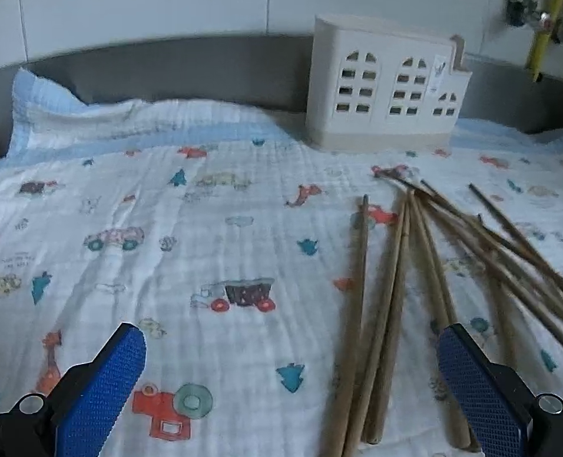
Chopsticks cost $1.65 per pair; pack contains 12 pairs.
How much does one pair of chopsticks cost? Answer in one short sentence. One pair of chopsticks costs $1.65.
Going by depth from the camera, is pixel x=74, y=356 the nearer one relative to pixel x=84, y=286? Yes
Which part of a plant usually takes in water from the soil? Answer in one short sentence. The roots usually take in water from the soil.
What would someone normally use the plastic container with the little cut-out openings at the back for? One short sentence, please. It is normally used to hold and drain utensils such as chopsticks or cutlery.
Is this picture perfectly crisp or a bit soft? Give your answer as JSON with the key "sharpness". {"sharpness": "a bit soft"}
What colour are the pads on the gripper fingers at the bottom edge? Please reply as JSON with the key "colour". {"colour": "blue"}
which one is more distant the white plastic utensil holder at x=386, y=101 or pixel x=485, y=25 pixel x=485, y=25
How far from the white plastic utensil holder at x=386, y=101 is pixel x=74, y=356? Estimated: 14.3 inches.
